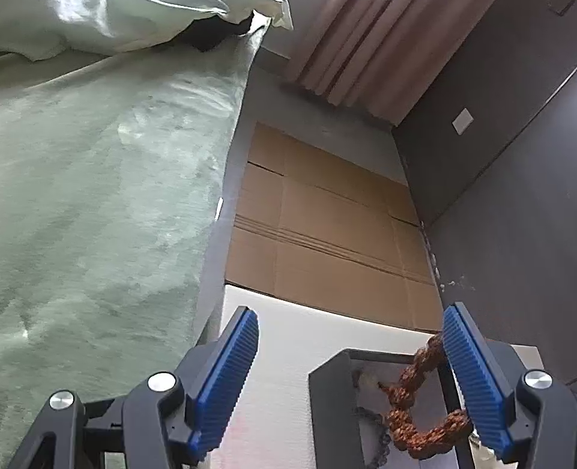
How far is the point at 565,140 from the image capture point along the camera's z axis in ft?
2.62

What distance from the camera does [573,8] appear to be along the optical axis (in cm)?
79.5

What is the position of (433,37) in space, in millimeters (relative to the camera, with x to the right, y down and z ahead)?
(593, -846, 1327)

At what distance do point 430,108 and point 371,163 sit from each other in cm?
39.1

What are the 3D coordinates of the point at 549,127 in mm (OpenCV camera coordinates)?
(768, -319, 864)

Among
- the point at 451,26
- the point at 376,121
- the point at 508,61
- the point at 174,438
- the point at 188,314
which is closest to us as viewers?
the point at 174,438

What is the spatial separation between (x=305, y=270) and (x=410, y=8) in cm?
112.1

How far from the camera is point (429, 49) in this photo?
4.491 ft

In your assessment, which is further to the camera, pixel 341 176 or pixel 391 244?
pixel 341 176

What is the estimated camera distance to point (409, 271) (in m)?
1.17

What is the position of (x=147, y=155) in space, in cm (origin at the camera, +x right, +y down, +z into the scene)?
(-15.2, -8.0, 36.5)

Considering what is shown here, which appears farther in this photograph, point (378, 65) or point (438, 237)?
point (378, 65)

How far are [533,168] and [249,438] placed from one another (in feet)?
3.46

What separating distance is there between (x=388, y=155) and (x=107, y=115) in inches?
56.63

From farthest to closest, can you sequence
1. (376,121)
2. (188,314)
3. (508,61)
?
(376,121) > (508,61) > (188,314)

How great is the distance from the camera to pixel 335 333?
0.33 m

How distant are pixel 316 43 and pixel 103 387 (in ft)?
4.90

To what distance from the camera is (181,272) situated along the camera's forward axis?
12.00 inches

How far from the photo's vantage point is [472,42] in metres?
1.32

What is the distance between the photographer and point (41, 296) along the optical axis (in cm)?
22.8

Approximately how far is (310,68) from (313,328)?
140.4cm

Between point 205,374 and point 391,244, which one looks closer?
point 205,374

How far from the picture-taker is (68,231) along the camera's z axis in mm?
269
